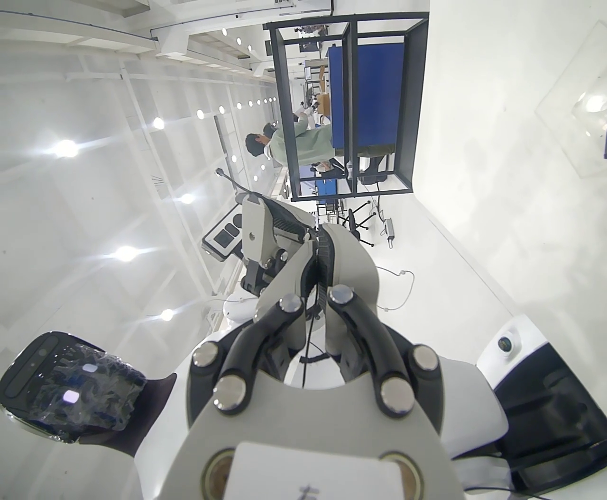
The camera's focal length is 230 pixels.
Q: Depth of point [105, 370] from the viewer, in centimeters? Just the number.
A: 37.4
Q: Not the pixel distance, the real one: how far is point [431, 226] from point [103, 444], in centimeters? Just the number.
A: 220.8
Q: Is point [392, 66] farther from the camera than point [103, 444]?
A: Yes.
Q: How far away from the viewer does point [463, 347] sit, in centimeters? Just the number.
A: 149.2
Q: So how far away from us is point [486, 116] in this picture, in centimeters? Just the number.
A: 34.0
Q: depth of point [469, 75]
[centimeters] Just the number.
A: 36.5
